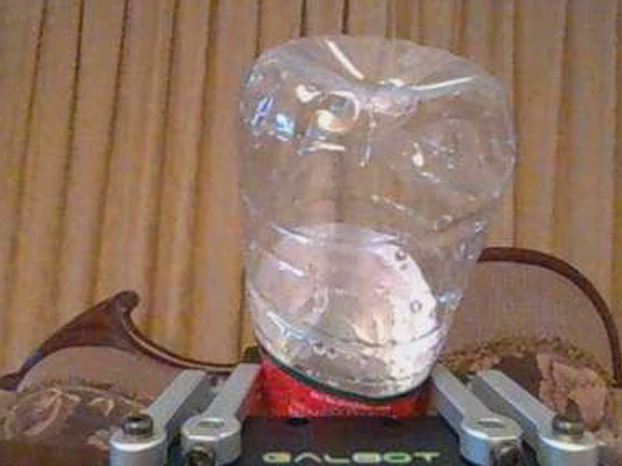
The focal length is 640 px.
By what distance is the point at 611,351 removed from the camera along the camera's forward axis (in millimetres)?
1730

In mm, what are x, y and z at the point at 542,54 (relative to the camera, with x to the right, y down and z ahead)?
(851, -657, 2354)

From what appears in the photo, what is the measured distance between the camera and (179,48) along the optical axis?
2419 mm

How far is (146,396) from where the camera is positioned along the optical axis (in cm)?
170.1

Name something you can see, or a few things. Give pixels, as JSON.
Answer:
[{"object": "plastic bottle", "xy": [371, 217]}]

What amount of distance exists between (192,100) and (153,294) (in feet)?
2.421

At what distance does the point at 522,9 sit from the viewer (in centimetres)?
237.4

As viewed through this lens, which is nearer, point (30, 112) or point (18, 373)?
point (18, 373)

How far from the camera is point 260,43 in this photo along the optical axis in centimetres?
232.5

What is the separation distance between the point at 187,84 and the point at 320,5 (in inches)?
22.87

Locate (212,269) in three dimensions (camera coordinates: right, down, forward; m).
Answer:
(-0.361, 0.134, 2.363)

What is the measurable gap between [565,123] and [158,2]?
5.237ft

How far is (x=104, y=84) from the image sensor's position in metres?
2.436

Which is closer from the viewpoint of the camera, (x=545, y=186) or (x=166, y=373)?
(x=166, y=373)

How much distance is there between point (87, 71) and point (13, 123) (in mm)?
353

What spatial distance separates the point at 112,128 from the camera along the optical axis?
95.68 inches

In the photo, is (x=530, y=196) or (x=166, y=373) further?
(x=530, y=196)

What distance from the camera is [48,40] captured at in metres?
2.459
